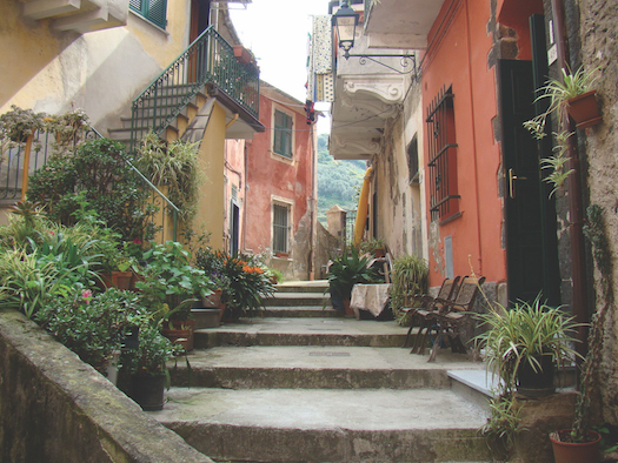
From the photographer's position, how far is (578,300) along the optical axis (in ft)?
9.47

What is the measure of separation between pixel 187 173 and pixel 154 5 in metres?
4.56

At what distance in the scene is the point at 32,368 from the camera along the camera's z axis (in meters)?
2.74

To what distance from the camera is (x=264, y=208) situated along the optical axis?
15652 millimetres

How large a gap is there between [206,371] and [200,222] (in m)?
4.01

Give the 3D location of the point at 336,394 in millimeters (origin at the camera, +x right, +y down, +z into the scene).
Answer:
(209, 1257, 3859)

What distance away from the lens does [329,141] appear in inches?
504

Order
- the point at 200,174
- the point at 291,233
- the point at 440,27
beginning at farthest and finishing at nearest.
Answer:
the point at 291,233 > the point at 200,174 > the point at 440,27

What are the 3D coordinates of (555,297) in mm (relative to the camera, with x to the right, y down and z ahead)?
(1932, 522, 3890)

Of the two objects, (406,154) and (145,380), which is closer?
(145,380)

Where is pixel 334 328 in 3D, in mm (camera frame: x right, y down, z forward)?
(320, 1197, 6164)

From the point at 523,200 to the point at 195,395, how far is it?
3133 mm

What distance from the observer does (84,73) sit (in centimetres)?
797

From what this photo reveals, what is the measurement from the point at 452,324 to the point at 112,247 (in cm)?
320

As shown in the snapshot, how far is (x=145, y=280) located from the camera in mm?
4809

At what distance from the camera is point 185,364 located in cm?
430

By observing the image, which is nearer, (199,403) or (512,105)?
(199,403)

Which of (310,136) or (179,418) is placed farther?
(310,136)

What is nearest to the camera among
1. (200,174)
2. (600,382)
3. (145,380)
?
(600,382)

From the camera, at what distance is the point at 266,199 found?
1578 centimetres

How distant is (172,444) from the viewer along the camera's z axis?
2.19 m

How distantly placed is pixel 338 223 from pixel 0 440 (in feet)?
54.2

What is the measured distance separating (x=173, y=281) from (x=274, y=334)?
136cm
